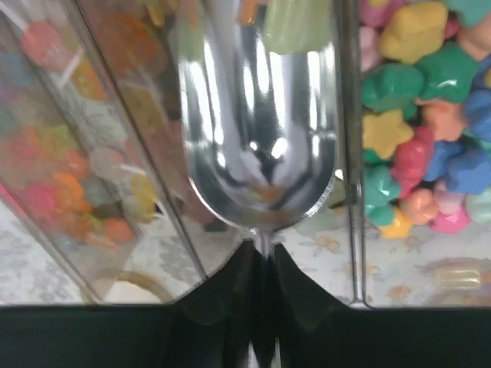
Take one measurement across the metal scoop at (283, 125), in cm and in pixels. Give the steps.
Physical size ≈ 5.5 cm
Opposite edges: (184, 131), (338, 123)
Apparent size = √((338 - 184)² + (131 - 123)²) = 154 px
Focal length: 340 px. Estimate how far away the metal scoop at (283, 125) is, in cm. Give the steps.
Distance from the camera = focal length × physical size / apparent size = 340 × 5.5 / 154 = 12.1 cm
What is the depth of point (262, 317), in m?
0.108
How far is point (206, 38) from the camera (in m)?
0.111
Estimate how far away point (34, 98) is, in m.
0.182
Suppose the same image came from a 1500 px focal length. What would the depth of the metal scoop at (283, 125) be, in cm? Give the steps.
Distance from the camera = focal length × physical size / apparent size = 1500 × 5.5 / 154 = 53.6 cm
